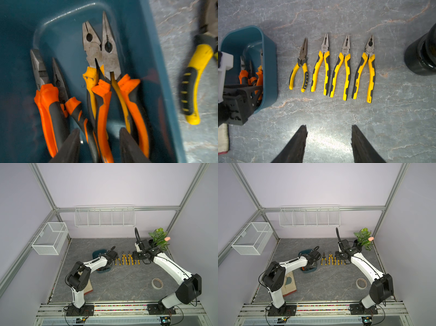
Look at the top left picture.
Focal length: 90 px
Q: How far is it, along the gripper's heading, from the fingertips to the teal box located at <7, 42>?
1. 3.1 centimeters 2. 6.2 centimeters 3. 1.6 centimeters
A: 2
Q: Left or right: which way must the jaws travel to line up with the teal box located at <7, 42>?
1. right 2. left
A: 2
